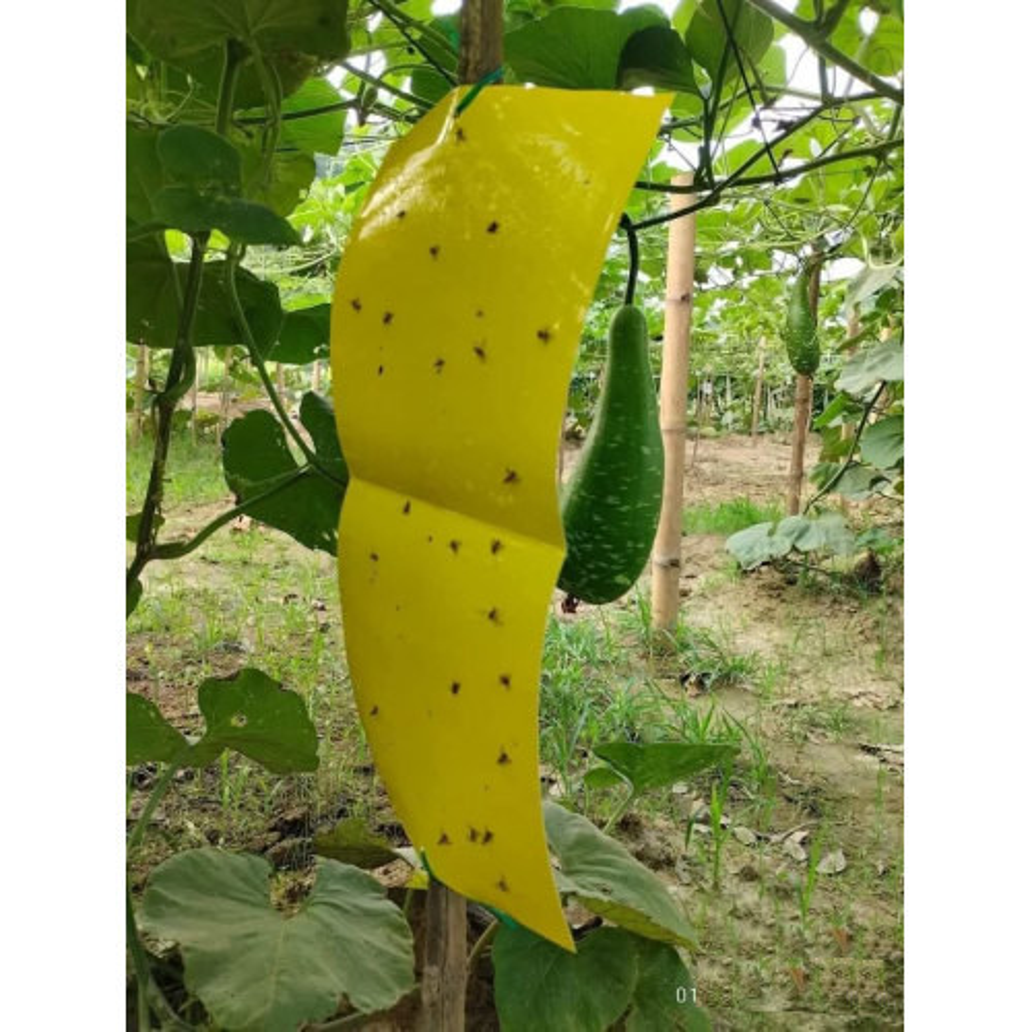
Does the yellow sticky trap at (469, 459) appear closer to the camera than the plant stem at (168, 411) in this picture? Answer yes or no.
Yes.
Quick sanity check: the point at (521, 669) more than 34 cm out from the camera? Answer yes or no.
Yes.
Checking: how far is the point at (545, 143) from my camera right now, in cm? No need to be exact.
57 cm.
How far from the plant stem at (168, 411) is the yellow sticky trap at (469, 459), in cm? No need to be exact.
24 cm.
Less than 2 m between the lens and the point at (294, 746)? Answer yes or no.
Yes.
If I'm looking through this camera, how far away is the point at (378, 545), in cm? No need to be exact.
62 cm.
